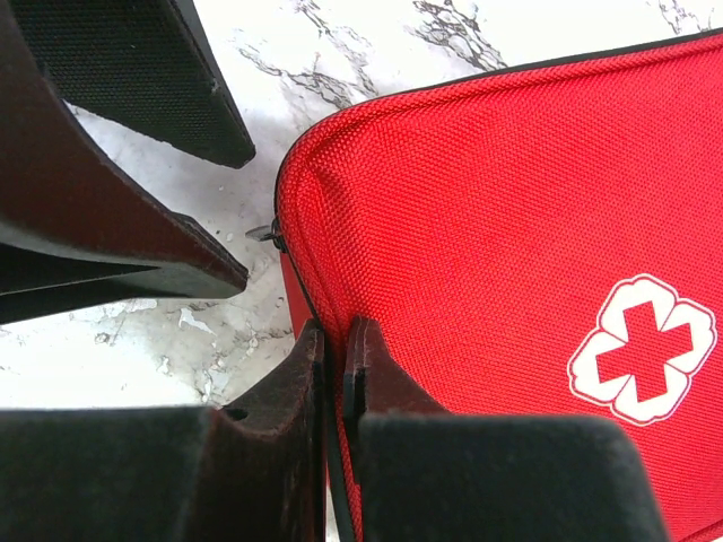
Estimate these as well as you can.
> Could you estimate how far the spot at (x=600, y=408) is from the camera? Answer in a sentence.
In this image, the depth of the spot at (x=600, y=408) is roughly 16.8cm.
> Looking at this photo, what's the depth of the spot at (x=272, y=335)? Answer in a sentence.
From where the picture was taken, the spot at (x=272, y=335) is about 22.7cm away.
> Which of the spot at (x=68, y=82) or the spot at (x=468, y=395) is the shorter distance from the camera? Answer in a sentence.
Of the spot at (x=68, y=82) and the spot at (x=468, y=395), the lower depth value goes to the spot at (x=68, y=82).
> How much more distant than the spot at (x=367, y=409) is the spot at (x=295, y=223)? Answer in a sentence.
Along the viewing axis, the spot at (x=295, y=223) lies beyond the spot at (x=367, y=409) by 5.3cm.
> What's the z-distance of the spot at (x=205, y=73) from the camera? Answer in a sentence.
The camera sees the spot at (x=205, y=73) at a depth of 10.8cm.
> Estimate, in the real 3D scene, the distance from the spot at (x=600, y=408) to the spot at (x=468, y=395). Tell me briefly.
Straight-line distance, the spot at (x=600, y=408) to the spot at (x=468, y=395): 5.6cm.
